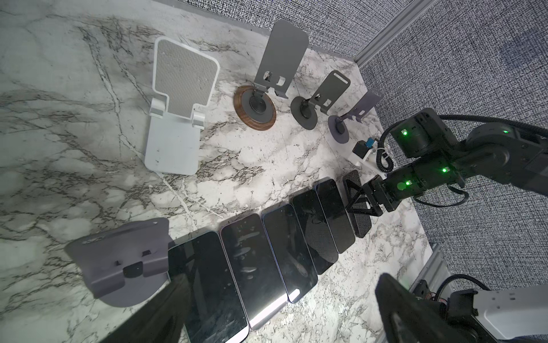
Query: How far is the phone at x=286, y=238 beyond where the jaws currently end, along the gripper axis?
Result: about 0.196 meters
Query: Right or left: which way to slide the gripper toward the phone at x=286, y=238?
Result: right
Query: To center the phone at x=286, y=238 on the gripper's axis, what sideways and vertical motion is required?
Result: 0.011 meters to the right; 0.158 meters down
